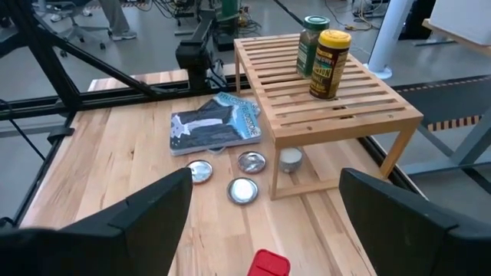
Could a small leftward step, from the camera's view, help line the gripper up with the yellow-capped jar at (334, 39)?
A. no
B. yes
A
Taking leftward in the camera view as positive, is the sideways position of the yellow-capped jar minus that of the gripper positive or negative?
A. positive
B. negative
B
